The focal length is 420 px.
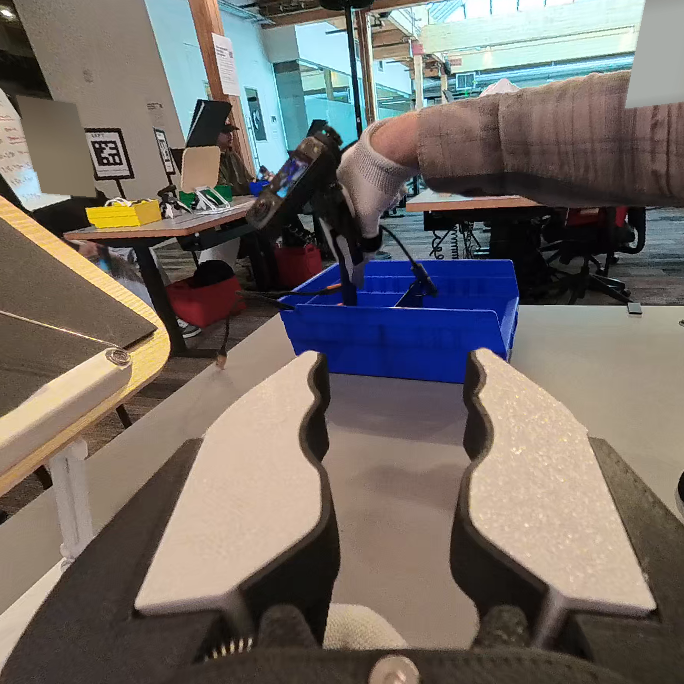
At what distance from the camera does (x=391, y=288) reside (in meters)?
0.704

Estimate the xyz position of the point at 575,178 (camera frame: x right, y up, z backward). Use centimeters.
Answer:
(21.7, 15.0, -38.5)

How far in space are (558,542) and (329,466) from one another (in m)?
0.361

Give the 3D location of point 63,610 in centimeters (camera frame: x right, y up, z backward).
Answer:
(-3.9, -3.8, -6.2)

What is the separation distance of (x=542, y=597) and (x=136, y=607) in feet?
0.192

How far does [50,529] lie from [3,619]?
9.4cm

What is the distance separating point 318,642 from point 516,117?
45.0 centimetres

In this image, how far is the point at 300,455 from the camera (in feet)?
0.282

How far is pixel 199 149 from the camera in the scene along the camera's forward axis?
101.25 inches

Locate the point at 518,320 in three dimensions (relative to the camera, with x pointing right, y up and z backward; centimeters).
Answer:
(28.9, 3.3, -66.5)

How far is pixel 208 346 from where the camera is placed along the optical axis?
2766mm

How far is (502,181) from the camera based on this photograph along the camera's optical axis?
1.407ft

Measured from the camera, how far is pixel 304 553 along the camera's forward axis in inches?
2.60

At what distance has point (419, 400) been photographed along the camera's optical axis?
0.492m

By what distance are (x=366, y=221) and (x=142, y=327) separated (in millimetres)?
286

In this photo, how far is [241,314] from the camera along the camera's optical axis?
10.589 ft

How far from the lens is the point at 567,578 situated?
2.21 inches
